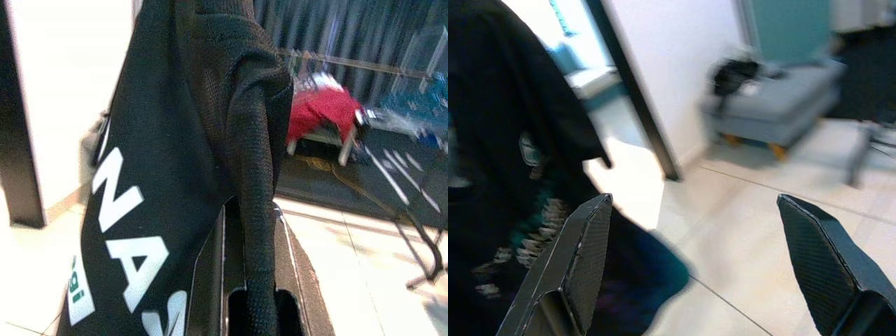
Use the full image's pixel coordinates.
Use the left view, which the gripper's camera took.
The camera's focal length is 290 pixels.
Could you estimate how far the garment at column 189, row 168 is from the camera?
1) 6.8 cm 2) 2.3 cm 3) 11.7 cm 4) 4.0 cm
3
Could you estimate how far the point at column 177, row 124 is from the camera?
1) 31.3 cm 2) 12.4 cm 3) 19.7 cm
2
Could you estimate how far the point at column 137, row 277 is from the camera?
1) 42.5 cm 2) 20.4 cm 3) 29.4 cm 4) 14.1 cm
4
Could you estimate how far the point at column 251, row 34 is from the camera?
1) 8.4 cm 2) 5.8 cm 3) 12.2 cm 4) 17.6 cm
1
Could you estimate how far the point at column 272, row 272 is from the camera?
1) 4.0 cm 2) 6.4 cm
2
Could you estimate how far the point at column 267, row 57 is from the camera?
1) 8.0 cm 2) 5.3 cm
1
